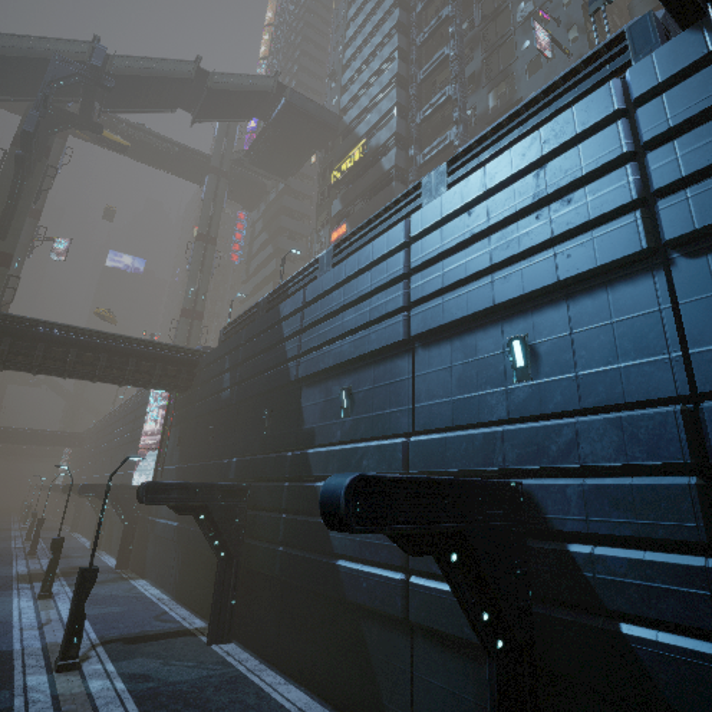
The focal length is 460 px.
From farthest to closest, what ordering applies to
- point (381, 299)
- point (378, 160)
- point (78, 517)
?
point (78, 517) > point (378, 160) > point (381, 299)

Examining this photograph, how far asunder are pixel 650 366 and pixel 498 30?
110 ft

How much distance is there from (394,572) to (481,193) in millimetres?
8651

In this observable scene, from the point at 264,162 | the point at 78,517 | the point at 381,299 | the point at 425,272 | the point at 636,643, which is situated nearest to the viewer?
the point at 636,643

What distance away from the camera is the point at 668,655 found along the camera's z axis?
5754 mm

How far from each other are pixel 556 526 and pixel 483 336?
3865mm

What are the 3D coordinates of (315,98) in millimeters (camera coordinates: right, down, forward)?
(-5805, -37040, 63648)

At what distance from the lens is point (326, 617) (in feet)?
40.8

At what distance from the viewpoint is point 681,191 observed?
6.39 metres

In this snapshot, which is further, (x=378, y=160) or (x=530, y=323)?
(x=378, y=160)

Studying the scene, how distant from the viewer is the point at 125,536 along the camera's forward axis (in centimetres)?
3124

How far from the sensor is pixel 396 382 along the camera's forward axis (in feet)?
38.6

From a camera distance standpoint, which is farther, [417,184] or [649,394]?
[417,184]

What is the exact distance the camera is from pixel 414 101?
33.4 m

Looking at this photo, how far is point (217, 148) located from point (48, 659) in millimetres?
52438

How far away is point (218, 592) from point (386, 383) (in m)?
10.0

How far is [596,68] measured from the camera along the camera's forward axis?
855 centimetres

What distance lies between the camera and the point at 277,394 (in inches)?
703

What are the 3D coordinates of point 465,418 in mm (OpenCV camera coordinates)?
(2313, 1280, 9570)

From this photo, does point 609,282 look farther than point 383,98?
No

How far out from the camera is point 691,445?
5857mm

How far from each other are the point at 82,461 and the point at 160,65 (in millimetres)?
55853

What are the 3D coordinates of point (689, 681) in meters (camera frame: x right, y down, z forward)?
(4.00, 3.86, 5.53)
